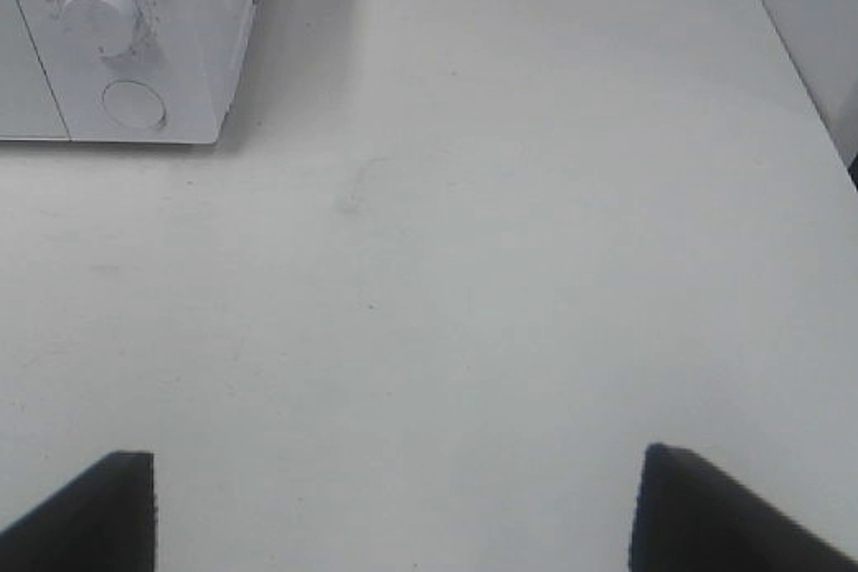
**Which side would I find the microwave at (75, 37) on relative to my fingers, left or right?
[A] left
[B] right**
[A] left

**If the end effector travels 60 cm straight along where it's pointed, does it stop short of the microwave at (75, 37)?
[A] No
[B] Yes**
[A] No

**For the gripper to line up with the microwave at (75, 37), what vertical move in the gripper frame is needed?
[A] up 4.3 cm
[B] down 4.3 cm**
[A] up 4.3 cm

